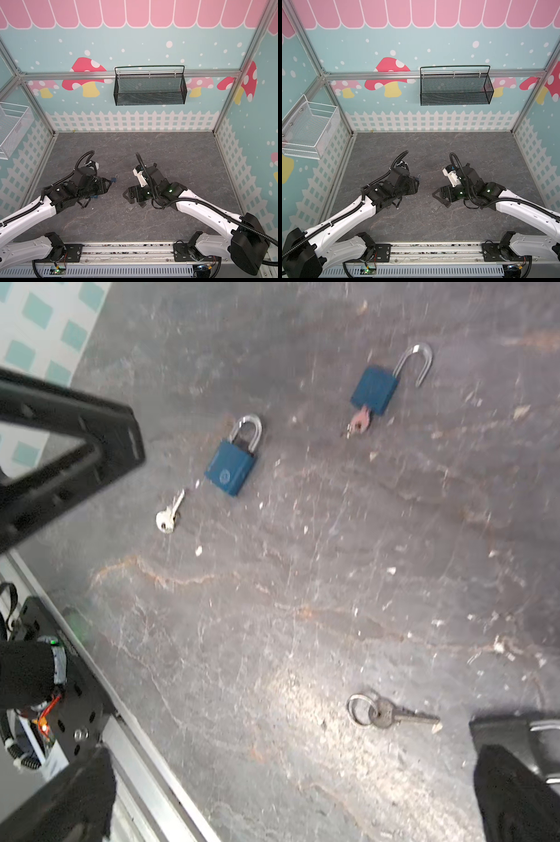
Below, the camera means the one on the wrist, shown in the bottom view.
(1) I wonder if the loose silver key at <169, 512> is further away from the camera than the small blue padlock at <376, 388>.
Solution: Yep
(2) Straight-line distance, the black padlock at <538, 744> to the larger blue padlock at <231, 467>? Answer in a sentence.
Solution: The distance is about 26.4 centimeters.
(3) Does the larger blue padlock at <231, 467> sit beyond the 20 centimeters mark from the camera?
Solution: Yep
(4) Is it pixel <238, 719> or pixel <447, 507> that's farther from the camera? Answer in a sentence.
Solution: Pixel <238, 719>, it's more distant.
